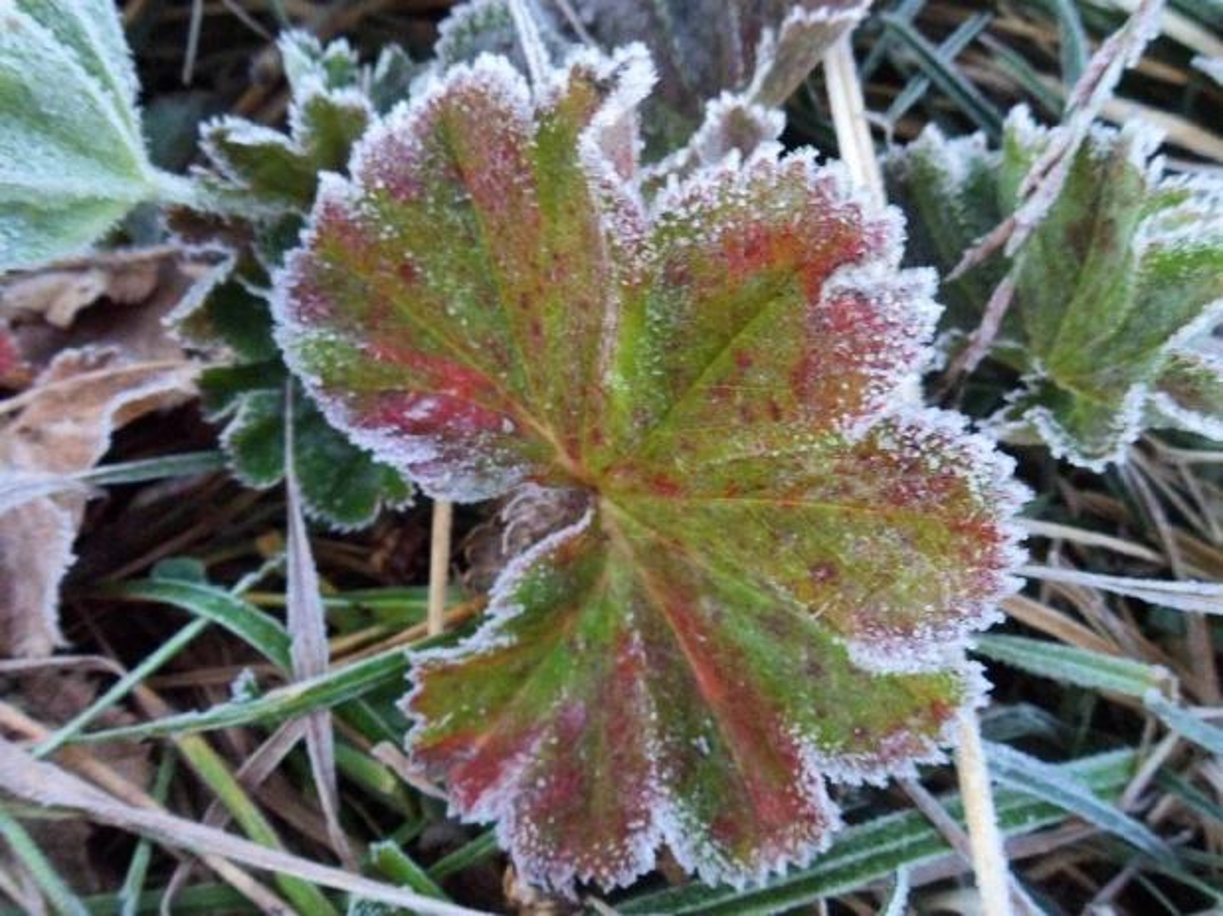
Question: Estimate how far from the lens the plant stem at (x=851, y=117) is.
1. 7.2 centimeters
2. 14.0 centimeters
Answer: 2

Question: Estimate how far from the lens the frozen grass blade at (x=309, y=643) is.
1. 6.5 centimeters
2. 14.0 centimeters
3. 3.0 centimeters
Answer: 2

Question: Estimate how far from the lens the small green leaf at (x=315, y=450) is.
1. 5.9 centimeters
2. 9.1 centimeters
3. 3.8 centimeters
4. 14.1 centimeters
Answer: 4

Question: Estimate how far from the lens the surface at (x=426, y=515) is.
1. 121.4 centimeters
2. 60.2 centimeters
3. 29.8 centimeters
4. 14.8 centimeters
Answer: 4

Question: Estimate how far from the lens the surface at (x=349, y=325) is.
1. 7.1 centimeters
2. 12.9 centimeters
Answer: 2

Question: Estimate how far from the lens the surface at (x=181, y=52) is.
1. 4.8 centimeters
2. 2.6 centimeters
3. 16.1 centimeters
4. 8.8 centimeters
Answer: 3

